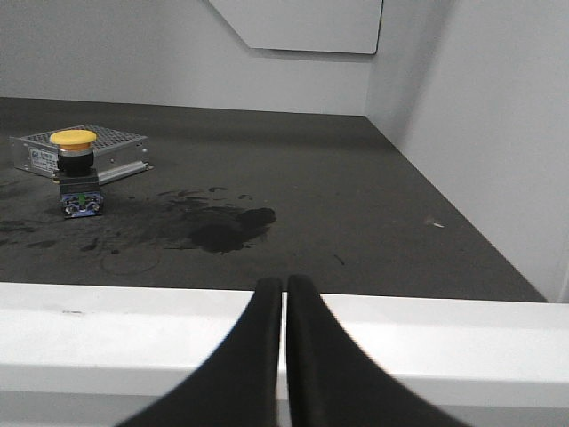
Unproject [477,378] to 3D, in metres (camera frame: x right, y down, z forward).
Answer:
(0.095, 0.088, 0.217)

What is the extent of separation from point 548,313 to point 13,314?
0.310 metres

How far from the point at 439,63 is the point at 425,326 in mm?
403

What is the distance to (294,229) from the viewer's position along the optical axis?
0.413 m

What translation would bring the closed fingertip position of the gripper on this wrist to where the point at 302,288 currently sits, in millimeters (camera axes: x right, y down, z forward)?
(4, -8, -12)

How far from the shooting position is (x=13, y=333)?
0.233m

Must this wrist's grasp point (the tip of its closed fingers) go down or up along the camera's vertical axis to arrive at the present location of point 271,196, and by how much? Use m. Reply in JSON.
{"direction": "up", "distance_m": 0.034}

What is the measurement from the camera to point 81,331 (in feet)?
0.777

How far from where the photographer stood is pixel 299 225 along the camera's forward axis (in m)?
0.424

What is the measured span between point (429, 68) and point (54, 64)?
772mm

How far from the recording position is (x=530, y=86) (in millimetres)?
367

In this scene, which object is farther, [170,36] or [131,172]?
[170,36]

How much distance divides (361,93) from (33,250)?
30.31 inches

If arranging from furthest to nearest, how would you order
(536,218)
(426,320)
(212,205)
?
1. (212,205)
2. (536,218)
3. (426,320)

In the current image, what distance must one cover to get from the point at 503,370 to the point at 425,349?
0.038 metres

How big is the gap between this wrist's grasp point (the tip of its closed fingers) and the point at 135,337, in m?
0.146

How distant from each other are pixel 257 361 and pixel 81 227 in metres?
0.364

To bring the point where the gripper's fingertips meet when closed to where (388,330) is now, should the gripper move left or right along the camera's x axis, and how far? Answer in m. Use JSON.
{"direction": "right", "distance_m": 0.059}

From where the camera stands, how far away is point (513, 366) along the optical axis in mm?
226

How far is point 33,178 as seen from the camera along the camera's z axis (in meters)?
0.503

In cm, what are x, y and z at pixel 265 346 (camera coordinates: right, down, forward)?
(-0.4, 2.7, 8.2)

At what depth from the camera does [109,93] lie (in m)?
0.963

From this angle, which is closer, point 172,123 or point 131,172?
point 131,172

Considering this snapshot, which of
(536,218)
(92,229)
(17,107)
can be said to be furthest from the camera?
(17,107)

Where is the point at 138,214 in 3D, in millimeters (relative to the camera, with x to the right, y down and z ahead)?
(-141, 15, 426)

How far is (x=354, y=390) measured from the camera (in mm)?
67
